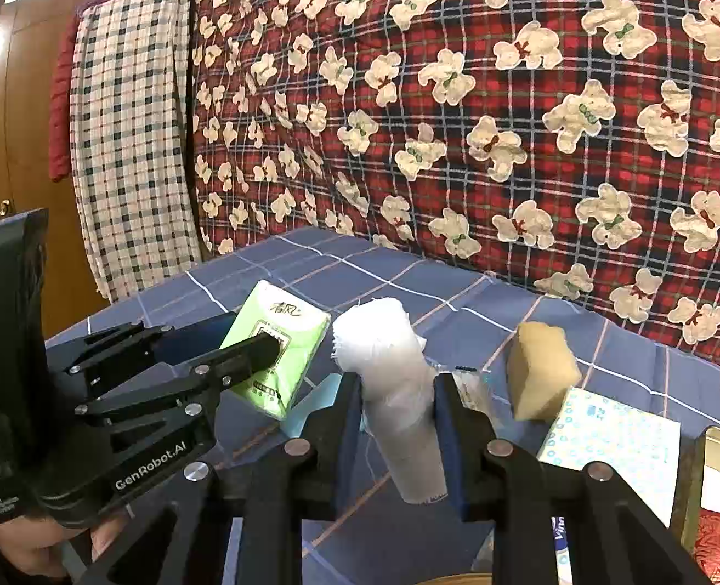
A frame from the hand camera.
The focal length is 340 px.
Q: Depth estimate for point column 255, row 271, please.
1) 69.3 centimeters 2) 48.1 centimeters 3) 99.8 centimeters
A: 2)
Q: Depth estimate for point column 388, row 433, please.
1) 11.5 centimeters 2) 7.1 centimeters
A: 1)
Q: Depth estimate for point column 120, row 172, please.
1) 147.4 centimeters 2) 75.4 centimeters 3) 288.1 centimeters
A: 2)
Q: Depth estimate for point column 124, row 267, please.
1) 281.1 centimeters 2) 156.8 centimeters 3) 87.4 centimeters
A: 3)
